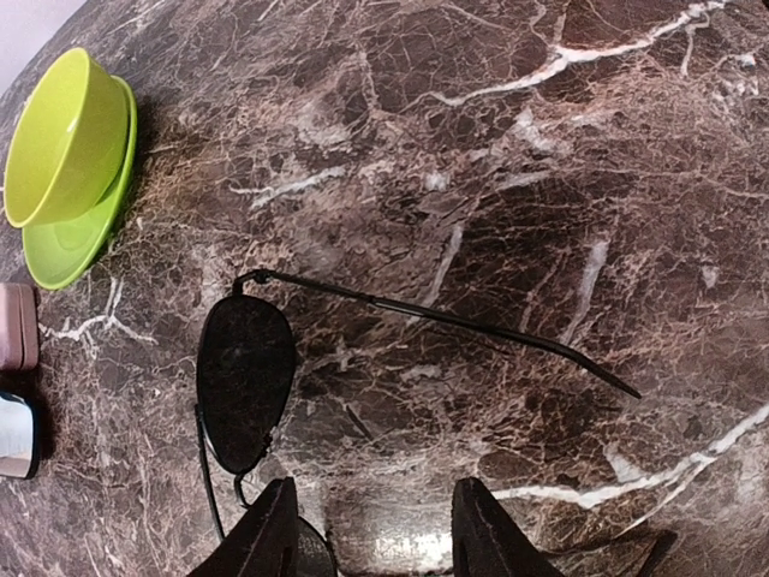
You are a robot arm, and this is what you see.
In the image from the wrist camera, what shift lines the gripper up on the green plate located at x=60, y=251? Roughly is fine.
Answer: 22 centimeters left, then 1 centimeter up
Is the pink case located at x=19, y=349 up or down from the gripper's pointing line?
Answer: Down
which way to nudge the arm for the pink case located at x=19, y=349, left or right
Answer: Left
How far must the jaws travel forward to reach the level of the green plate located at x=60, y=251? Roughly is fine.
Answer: 15 centimeters
